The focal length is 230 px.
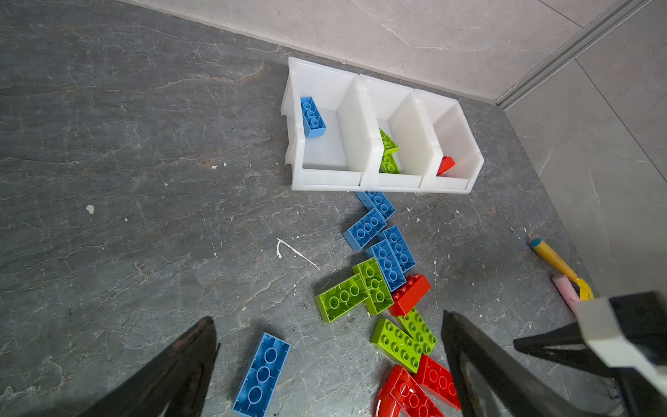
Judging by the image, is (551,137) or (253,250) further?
(551,137)

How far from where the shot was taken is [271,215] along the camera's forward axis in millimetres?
323

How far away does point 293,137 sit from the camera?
0.325 m

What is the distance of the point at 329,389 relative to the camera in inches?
10.64

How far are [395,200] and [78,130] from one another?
1.462ft

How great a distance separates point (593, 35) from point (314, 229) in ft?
2.816

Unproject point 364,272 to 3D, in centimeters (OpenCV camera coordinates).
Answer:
(4.4, 9.6, 32.2)

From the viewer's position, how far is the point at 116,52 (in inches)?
12.99

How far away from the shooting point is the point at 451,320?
3.58 inches

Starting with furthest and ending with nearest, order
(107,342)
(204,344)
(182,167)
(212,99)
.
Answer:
(212,99) → (182,167) → (107,342) → (204,344)

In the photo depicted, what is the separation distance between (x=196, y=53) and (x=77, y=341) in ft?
1.256

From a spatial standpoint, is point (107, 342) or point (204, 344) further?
point (107, 342)

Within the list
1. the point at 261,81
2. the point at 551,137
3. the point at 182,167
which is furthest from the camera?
the point at 551,137

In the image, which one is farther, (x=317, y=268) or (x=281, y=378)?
(x=317, y=268)

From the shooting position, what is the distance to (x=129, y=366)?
0.217 meters

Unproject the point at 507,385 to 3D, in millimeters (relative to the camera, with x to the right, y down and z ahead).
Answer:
(47, 48, 63)

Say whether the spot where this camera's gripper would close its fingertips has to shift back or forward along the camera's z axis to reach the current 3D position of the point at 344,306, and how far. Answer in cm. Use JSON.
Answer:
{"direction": "forward", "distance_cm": 20.3}

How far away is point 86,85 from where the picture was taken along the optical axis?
0.298 m

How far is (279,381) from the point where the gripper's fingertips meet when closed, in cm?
22.0

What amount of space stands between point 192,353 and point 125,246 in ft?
0.811

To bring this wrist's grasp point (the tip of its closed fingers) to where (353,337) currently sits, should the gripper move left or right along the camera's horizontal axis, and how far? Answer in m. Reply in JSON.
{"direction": "right", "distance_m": 0.027}

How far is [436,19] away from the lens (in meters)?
0.514

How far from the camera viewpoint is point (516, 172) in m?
0.627

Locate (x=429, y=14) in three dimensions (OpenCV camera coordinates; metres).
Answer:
(0.207, -0.369, 0.500)

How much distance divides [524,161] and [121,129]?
90.0cm

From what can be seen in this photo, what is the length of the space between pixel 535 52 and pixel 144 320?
3.220ft

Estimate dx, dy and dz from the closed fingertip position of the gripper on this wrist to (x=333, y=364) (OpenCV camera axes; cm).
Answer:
(0.1, 13.7, 18.8)
